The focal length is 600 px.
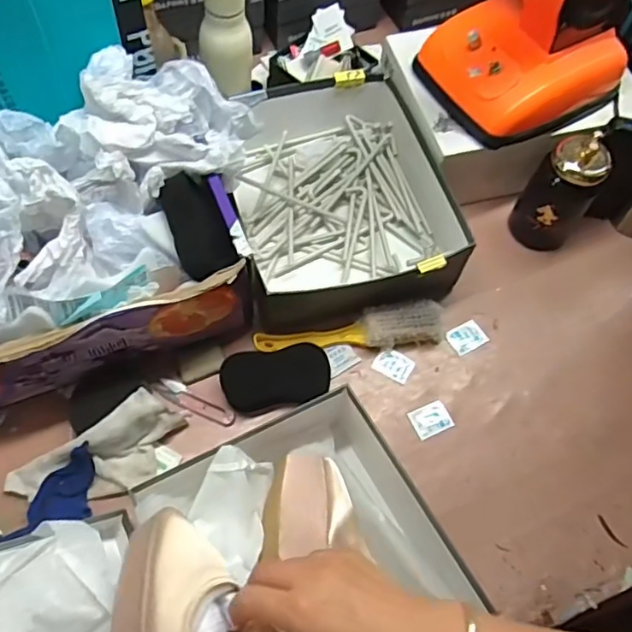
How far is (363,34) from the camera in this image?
40.92 inches

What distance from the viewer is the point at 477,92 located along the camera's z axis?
74.4 centimetres

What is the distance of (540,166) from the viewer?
0.760m

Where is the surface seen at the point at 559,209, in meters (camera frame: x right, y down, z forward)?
(0.292, -0.126, 0.755)

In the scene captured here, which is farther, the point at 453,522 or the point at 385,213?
the point at 385,213

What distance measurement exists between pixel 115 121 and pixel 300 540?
47.0 centimetres

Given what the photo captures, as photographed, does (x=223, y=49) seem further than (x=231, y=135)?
Yes

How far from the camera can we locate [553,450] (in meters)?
0.700

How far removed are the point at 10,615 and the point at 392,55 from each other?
2.531 feet

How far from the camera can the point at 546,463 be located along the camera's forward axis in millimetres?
693

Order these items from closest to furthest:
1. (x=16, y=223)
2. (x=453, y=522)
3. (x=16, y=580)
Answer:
(x=16, y=580), (x=16, y=223), (x=453, y=522)

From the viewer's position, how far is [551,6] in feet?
2.289

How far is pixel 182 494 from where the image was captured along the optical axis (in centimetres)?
57.4

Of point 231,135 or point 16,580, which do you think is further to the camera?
point 231,135

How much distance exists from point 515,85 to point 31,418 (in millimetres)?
685

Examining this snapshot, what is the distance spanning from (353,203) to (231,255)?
260 millimetres

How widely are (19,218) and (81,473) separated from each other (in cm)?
27.7

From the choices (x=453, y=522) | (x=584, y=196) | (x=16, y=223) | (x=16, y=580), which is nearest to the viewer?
(x=16, y=580)

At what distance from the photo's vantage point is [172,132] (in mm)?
663

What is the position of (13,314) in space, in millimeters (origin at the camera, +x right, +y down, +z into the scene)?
(-299, -1, 575)

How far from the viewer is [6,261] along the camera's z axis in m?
0.595

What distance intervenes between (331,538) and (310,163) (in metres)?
0.516

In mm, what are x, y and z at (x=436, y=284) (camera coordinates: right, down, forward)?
(144, -37, 741)
